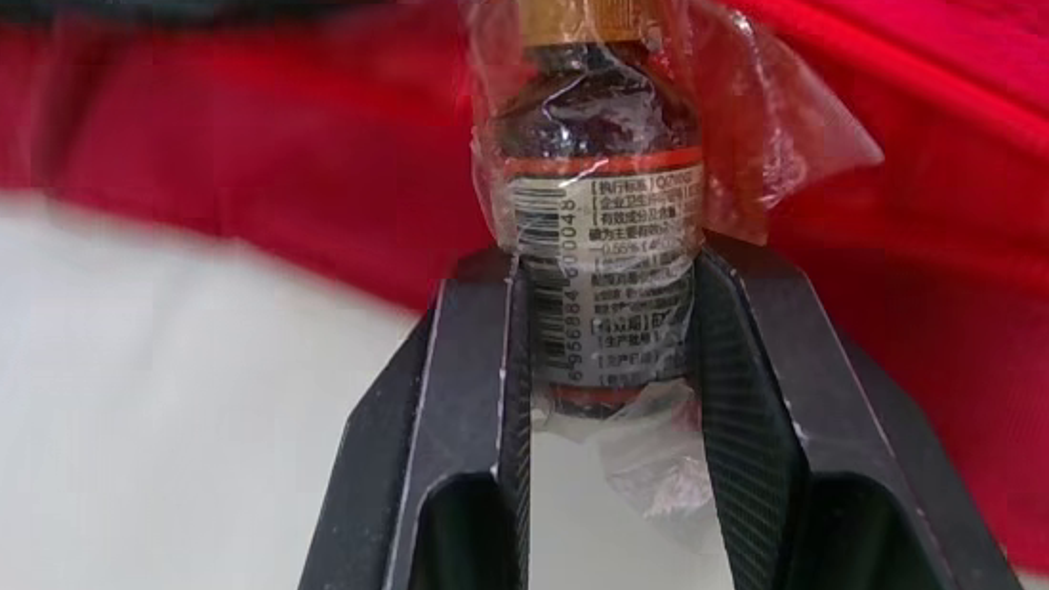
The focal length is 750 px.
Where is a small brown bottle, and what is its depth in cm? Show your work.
Location: (597, 140)
Edges: (506, 181), (700, 165)
Apparent span = sqrt((700 - 506)^2 + (181 - 165)^2) = 195 px
Physical span: about 2.2 cm
Depth = focal length * physical span / apparent span = 750 * 2.2 / 195 = 8.5 cm
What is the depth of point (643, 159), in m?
0.080
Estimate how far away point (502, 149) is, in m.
0.086
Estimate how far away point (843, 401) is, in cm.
6.3
